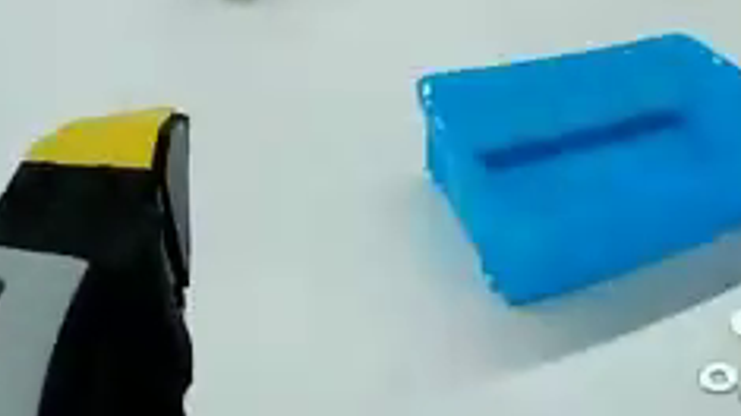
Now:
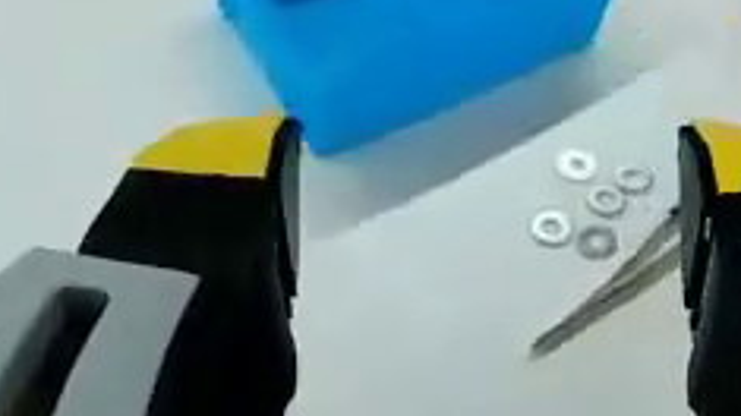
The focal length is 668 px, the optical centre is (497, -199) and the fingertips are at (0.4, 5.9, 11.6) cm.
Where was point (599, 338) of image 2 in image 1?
out of view
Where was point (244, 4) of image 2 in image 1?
[452, 170]
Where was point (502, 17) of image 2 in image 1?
[692, 188]
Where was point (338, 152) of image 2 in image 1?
[531, 303]
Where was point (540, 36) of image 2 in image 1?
[726, 206]
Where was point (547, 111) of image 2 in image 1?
[726, 275]
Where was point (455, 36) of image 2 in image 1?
[649, 204]
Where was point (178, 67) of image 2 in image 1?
[386, 226]
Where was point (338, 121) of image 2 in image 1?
[535, 276]
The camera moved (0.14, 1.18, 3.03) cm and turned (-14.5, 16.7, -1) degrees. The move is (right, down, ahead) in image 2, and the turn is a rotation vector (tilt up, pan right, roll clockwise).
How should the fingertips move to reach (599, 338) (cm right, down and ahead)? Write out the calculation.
Match in image 1: out of view, so can't triangulate
Estimated depth ≈ 16.3 cm
Right of the camera ≈ 3.3 cm
Down from the camera ≈ 17.5 cm
From the fingertips = (right, down, depth) − fingertips = (3.3, 17.5, 16.3) − (0.4, 5.9, 11.6) = (2.9, 11.6, 4.7) cm
Is that point where the fingertips would close? no
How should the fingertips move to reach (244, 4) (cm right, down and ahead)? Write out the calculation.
Match in image 1: (452, 170)
Lens distortion: too large to triangulate
Estimated depth ≈ 23.5 cm
Right of the camera ≈ -9.7 cm
Down from the camera ≈ 7.8 cm
From the fingertips = (right, down, depth) − fingertips = (-9.7, 7.8, 23.5) − (0.4, 5.9, 11.6) = (-10.1, 1.9, 11.9) cm
Is that point where the fingertips would close? no
